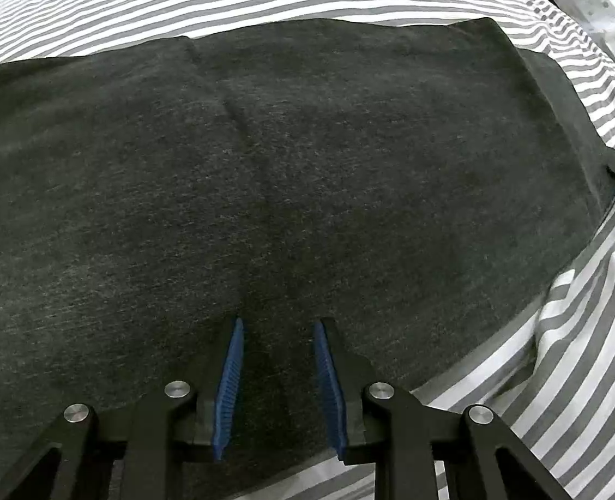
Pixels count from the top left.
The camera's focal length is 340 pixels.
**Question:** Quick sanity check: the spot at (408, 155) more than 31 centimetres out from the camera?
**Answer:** no

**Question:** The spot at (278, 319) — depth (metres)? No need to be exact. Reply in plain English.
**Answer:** The spot at (278, 319) appears at a camera distance of 0.12 metres.

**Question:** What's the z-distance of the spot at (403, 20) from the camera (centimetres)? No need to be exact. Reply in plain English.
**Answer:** The spot at (403, 20) lies at roughly 21 centimetres from the camera.

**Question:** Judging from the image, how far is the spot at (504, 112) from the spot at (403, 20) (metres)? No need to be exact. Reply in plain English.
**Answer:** distance from the spot at (504, 112) to the spot at (403, 20) is roughly 0.11 metres

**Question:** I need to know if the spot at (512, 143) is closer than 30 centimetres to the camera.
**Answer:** yes

